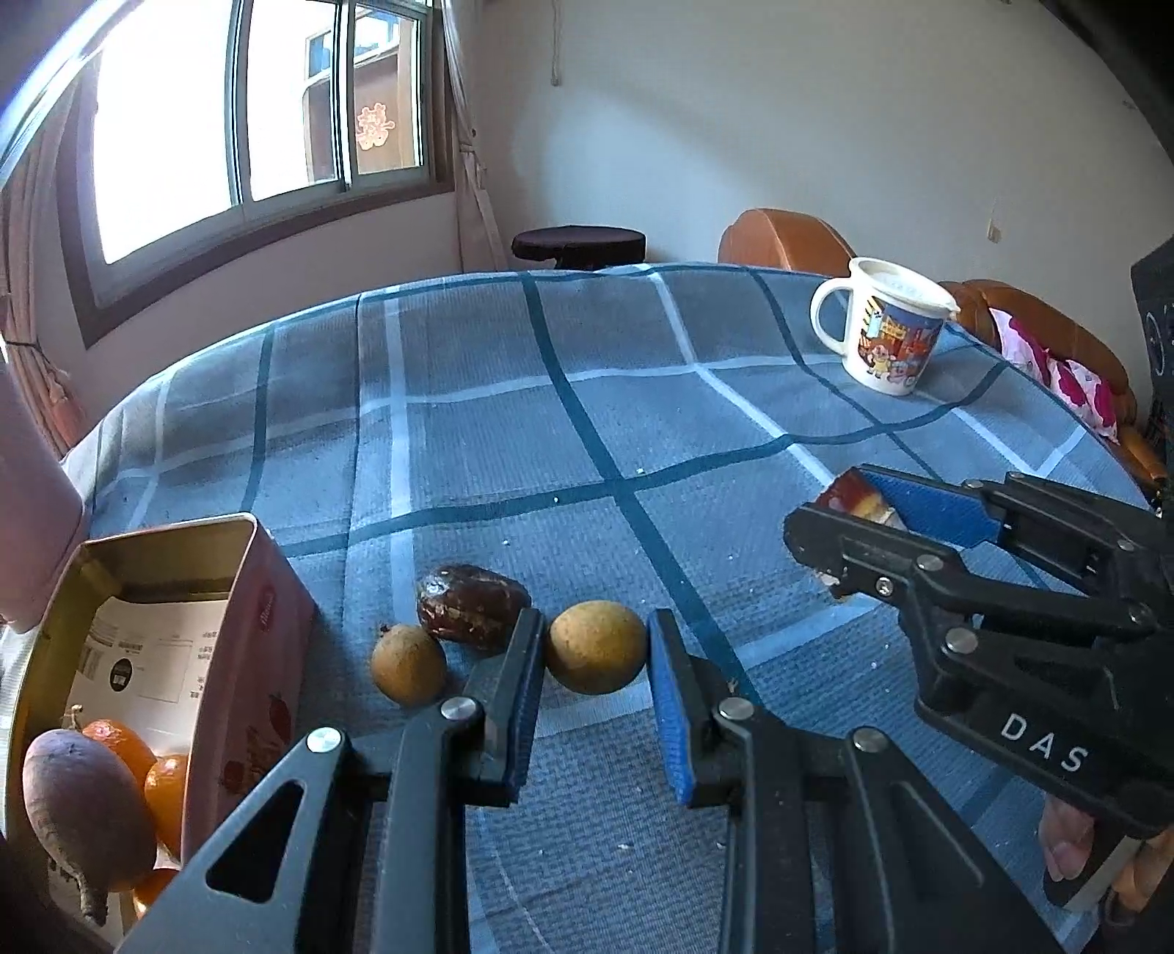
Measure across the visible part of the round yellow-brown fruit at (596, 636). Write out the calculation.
Physical size ≈ 2.5 cm
Edge pixels: (596, 600), (596, 695)
Apparent size = 695 − 600 = 95 px
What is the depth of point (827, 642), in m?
0.152
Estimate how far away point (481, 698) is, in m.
0.084
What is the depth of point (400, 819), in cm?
5.0
